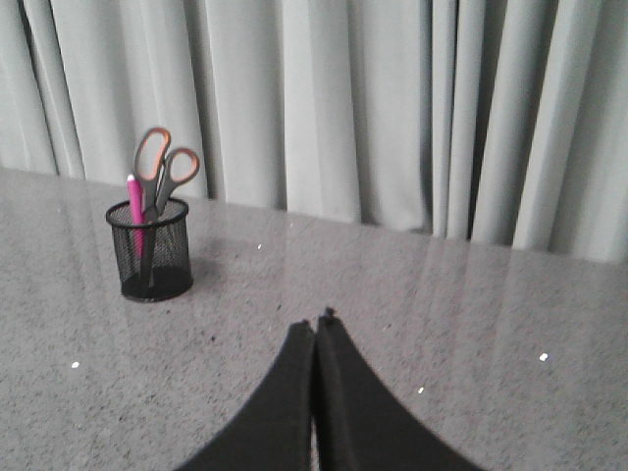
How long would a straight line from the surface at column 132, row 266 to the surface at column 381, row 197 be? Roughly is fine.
I get 41 cm.

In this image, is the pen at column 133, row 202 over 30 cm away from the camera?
Yes.

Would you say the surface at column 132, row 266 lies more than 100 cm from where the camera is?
No.

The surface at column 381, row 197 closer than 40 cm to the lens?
No.

